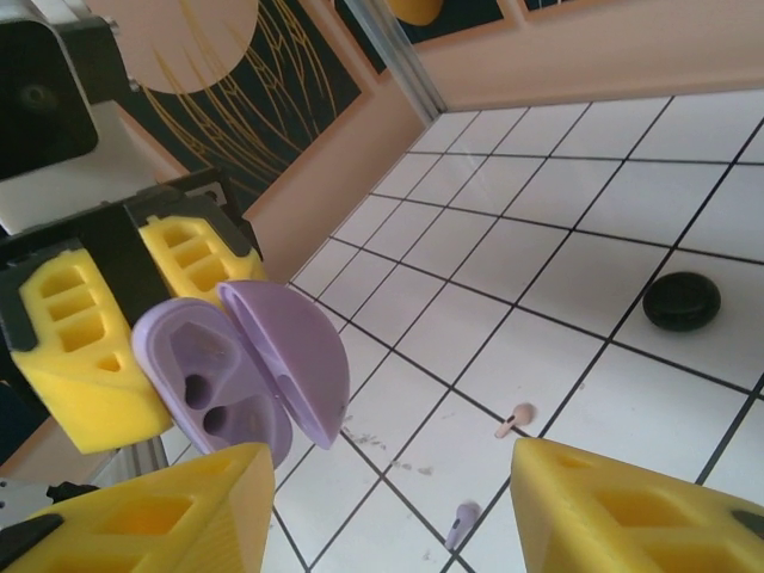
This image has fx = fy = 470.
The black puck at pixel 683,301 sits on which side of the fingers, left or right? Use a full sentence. For alignment with the black puck at pixel 683,301, the direction of travel is right.
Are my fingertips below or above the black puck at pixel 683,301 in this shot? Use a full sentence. In the shot, the fingertips are below the black puck at pixel 683,301.
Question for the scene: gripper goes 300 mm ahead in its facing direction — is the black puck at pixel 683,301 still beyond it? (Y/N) N.
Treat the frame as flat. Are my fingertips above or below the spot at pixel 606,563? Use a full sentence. The fingertips appear above the spot at pixel 606,563 in the frame.
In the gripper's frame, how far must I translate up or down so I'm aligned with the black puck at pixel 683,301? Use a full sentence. The up/down offset of the black puck at pixel 683,301 from the tool axis, in gripper coordinates, is 85 mm down.
